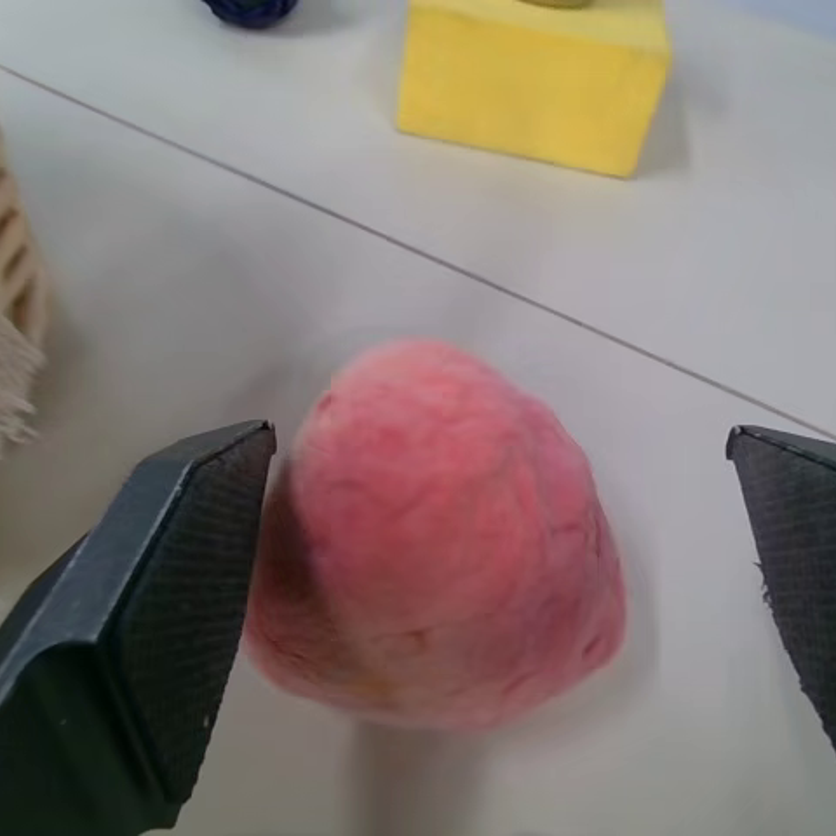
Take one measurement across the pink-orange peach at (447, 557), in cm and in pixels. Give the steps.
Physical size ≈ 5.5 cm
Endpoints: (417, 727), (482, 360)
Size in the image = √((482 - 417)² + (727 - 360)²) = 373 px
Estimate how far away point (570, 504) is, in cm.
9.6
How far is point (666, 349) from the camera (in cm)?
20.7
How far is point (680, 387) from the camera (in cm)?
19.5
